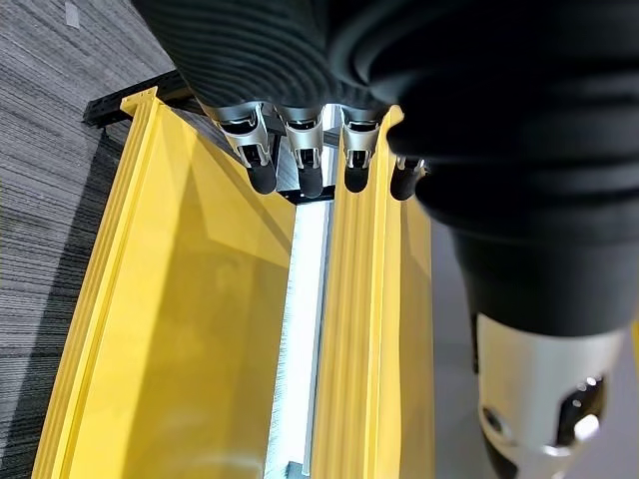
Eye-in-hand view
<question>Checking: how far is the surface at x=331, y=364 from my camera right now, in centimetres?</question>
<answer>~20.9 cm</answer>
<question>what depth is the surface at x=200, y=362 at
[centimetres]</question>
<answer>~47.3 cm</answer>
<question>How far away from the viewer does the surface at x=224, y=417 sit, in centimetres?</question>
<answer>~51.7 cm</answer>
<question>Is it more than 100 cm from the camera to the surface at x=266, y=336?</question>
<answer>no</answer>
